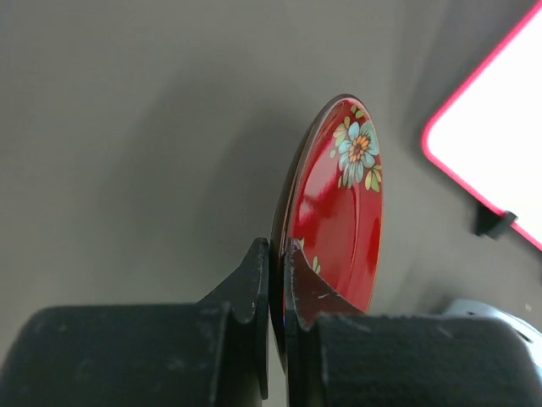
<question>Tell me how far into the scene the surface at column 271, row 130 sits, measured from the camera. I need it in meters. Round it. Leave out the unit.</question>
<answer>0.26</answer>
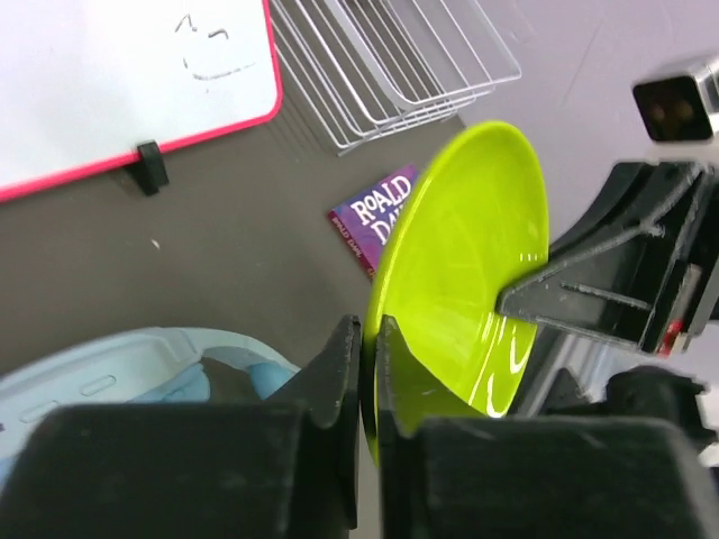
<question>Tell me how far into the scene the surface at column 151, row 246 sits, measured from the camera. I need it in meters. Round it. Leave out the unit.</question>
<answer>0.31</answer>
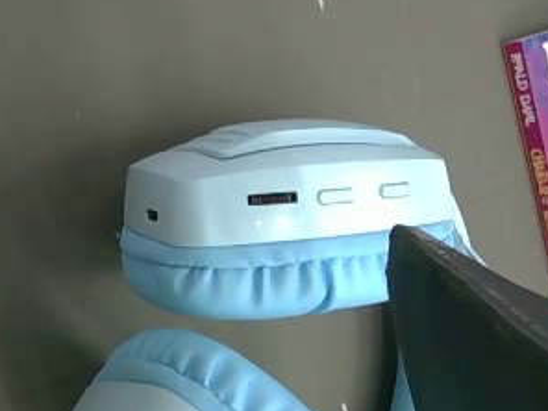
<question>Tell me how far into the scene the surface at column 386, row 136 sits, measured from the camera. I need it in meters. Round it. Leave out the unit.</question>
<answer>0.24</answer>
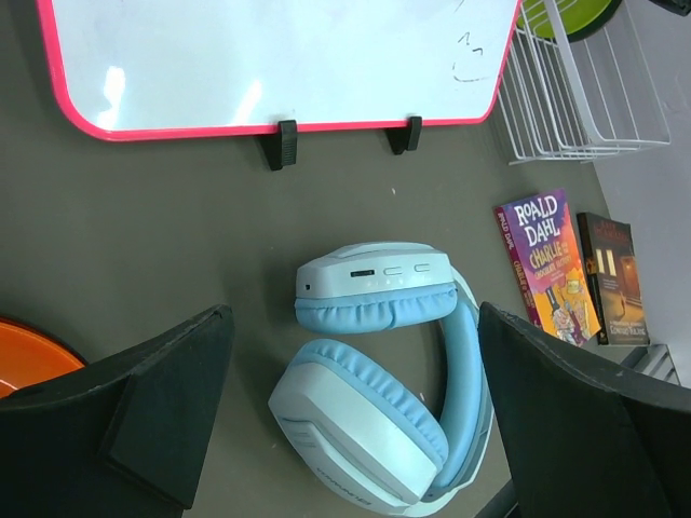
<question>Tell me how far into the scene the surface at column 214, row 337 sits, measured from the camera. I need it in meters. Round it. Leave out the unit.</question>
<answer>0.13</answer>
